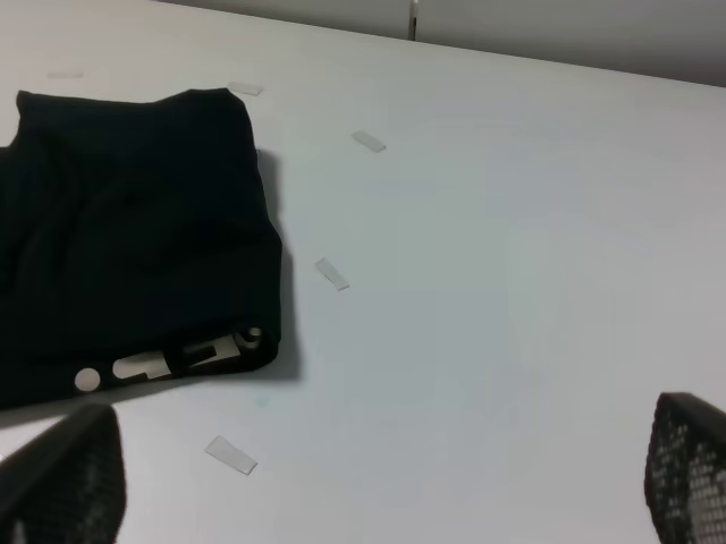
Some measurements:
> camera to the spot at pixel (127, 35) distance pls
That's 67.0 cm.
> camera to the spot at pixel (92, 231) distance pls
That's 46.8 cm.
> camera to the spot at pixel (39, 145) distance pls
That's 49.0 cm.
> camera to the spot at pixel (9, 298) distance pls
That's 44.9 cm.
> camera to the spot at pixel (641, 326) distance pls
That's 46.9 cm.
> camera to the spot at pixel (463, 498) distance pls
That's 38.7 cm.
